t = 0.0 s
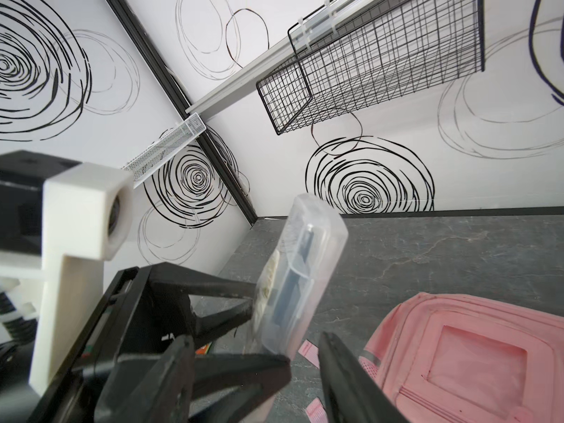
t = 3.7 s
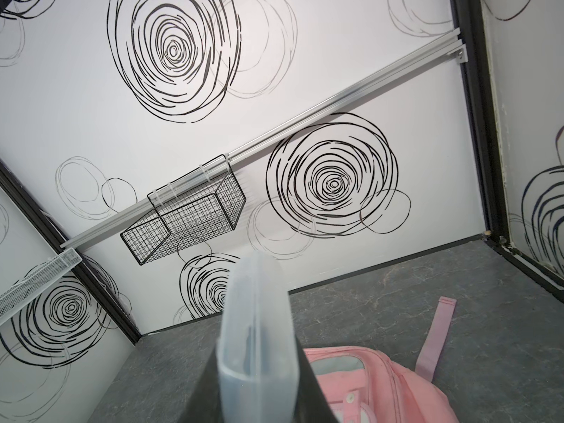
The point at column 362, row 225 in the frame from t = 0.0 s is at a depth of 24.4 in.
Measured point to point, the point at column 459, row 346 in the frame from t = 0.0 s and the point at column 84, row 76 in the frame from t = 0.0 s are 34.2 in apart.
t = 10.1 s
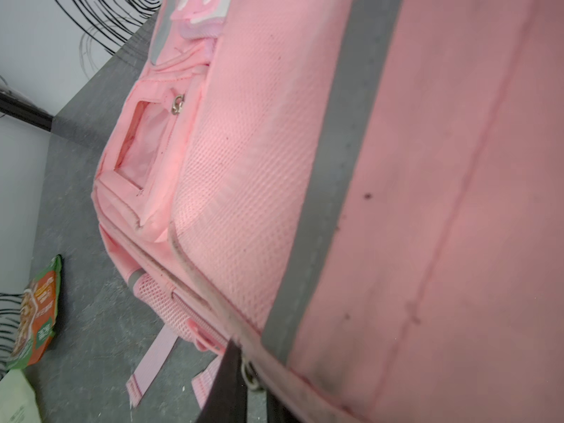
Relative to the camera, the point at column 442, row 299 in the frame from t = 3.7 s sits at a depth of 20.6 in.
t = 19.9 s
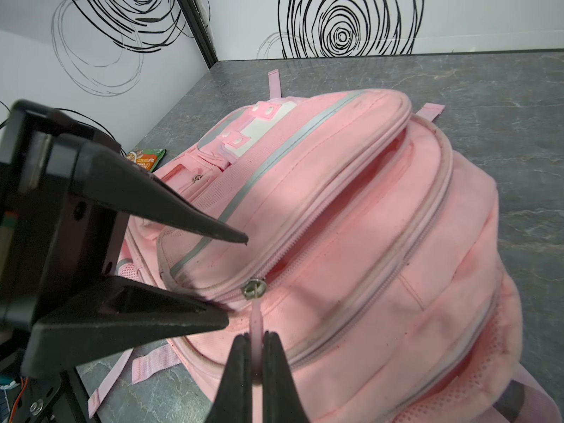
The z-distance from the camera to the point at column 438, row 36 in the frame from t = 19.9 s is 18.5 in.
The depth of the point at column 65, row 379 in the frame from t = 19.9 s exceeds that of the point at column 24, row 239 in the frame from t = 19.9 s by 8.4 in.
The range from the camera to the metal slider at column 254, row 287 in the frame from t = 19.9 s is 4.8 in.
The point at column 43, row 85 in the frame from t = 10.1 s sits 19.3 in from the camera.
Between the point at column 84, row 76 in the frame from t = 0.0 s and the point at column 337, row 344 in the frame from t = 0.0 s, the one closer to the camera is the point at column 337, row 344 in the frame from t = 0.0 s.
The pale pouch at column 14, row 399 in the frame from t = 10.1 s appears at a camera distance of 11.9 in.
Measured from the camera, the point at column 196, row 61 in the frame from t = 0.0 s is 24.7 in away.
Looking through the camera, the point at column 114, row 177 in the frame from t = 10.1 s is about 8.2 in away.
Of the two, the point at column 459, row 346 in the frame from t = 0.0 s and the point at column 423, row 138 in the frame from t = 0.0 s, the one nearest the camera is the point at column 459, row 346 in the frame from t = 0.0 s.
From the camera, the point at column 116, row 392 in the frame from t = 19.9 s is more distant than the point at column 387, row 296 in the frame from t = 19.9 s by 4.9 in.
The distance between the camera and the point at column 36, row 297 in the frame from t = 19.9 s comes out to 3.0 in.
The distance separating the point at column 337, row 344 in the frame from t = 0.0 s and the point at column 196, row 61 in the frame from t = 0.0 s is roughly 29.2 in.
